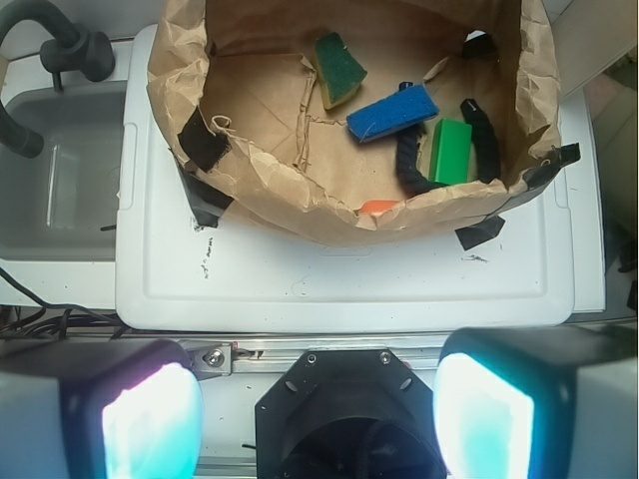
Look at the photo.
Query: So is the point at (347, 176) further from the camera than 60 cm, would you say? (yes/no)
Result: No.
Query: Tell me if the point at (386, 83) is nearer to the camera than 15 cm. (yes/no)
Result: No.
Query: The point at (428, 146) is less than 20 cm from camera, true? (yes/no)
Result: No.
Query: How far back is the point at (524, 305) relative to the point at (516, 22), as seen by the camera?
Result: Approximately 7.7 cm.
